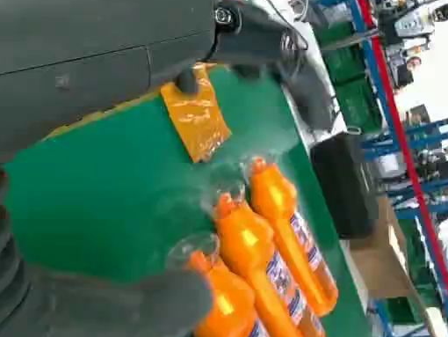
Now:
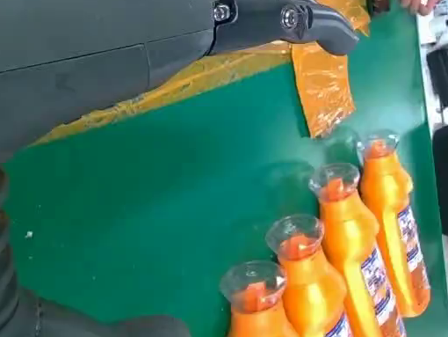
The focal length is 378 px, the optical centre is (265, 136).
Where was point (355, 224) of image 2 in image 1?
[251, 233]
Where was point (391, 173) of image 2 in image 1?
[275, 184]
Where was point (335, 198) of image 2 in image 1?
[227, 210]
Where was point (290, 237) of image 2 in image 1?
[189, 254]
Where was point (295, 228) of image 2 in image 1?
[192, 247]
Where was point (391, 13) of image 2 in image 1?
hidden
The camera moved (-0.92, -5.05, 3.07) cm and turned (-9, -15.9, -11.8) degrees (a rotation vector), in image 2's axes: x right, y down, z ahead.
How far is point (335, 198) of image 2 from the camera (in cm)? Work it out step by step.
Same point in image 1: (227, 210)
Lens distortion: small
Corrected for the turn = (227, 210) rotated by (9, 15.9, 11.8) degrees = (324, 152)
Disparity in y = 152 − 198 = -46 px
Pixels from centre = 152 − 136 = 16 px
Depth = (focal length × move down − pixels from centre × move ahead) ÷ disparity = (378 × (-5.05) − 16 × 3.07) ÷ (-46) = (-1908.9 − 49.12) ÷ (-46) = -1958.02 ÷ (-46) = 42.6 cm
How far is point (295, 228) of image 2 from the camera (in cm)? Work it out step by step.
Same point in image 1: (192, 247)
Lens distortion: small
Corrected for the turn = (192, 247) rotated by (9, 15.9, 11.8) degrees = (284, 178)
Disparity in y = 178 − 228 = -50 px
Pixels from centre = 178 − 136 = 42 px
Depth = (focal length × move down − pixels from centre × move ahead) ÷ disparity = (378 × (-5.05) − 42 × 3.07) ÷ (-50) = (-1908.9 − 128.94) ÷ (-50) = -2037.84 ÷ (-50) = 40.8 cm
